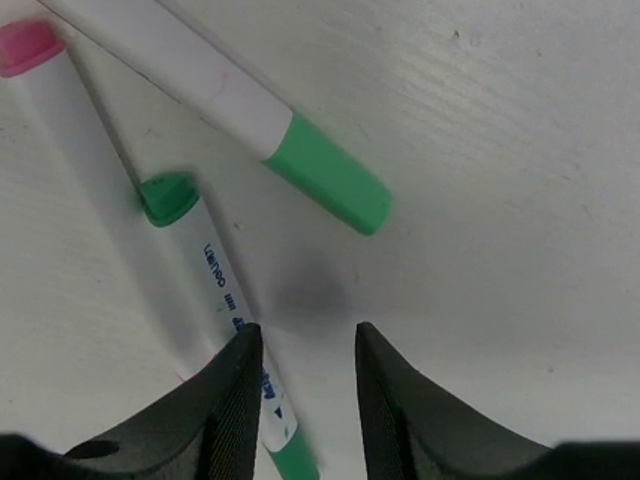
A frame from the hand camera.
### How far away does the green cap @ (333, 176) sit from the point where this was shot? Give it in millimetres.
125 millimetres

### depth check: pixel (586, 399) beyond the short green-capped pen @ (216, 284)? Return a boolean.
true

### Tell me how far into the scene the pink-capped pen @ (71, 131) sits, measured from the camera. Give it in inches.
4.7 inches

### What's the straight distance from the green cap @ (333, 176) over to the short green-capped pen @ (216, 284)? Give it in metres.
0.040 metres

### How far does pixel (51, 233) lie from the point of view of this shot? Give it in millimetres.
138 millimetres

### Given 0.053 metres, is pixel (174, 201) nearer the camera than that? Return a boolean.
false

